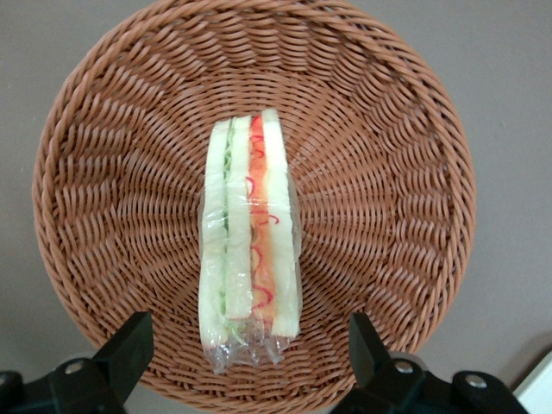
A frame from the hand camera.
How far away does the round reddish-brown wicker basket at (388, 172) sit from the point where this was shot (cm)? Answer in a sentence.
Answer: In camera coordinates, the round reddish-brown wicker basket at (388, 172) has a depth of 25.5 centimeters.
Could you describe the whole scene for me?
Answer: A round, reddish-brown wicker basket sits on a plain grey surface, seen from above. Inside it lies a sandwich in clear plastic wrap, with white bread and green and orange-red fillings. Two black gripper fingers reach in from the bottom of the view, and part of a white object shows at the lower right edge.
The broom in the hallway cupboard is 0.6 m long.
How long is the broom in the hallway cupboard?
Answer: 0.6 m
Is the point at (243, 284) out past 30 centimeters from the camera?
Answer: Nope
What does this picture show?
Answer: It shows a plastic-wrapped sandwich lying in a round wicker basket on a grey surface, with a black gripper at the bottom edge.
